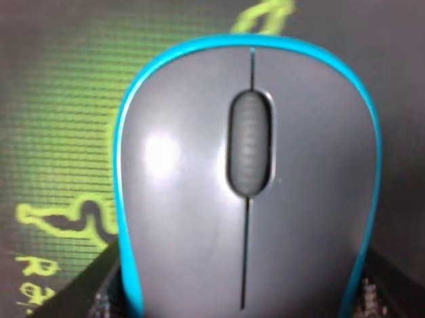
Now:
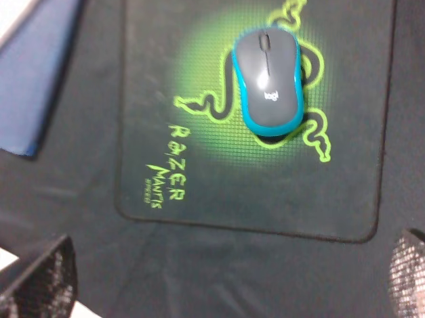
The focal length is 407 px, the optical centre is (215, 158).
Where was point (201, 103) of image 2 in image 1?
[75, 217]
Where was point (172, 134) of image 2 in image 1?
[25, 271]
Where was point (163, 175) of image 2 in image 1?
out of view
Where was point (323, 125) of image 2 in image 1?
hidden
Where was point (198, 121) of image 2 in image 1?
[74, 249]
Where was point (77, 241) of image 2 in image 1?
out of view
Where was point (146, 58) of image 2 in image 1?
out of view
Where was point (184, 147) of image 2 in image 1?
[50, 292]
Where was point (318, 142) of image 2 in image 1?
hidden
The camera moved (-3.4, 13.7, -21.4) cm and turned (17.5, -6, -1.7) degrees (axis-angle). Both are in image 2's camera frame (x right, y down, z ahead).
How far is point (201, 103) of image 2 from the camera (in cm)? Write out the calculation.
In image 1: (75, 217)
Lens distortion: small
Corrected for the turn = (75, 217) rotated by (-17.5, 6, 1.7) degrees = (107, 346)
Parallax in y = 346 − 103 = 243 px
Pixels from centre = 346 − 158 = 188 px
Depth = (focal length × move down − pixels from centre × move ahead) / parallax = (407 × 13.7 − 188 × (-21.4)) / 243 = (5575.9 − (-4023.2)) / 243 = 9599.1 / 243 = 39.5 cm
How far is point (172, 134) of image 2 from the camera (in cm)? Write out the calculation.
In image 1: (25, 271)
Lens distortion: small
Corrected for the turn = (25, 271) rotated by (-17.5, 6, 1.7) degrees = (47, 407)
Parallax in y = 407 − 134 = 273 px
Pixels from centre = 407 − 158 = 249 px
Depth = (focal length × move down − pixels from centre × move ahead) / parallax = (407 × 13.7 − 249 × (-21.4)) / 273 = (5575.9 − (-5328.6)) / 273 = 10904.5 / 273 = 39.9 cm
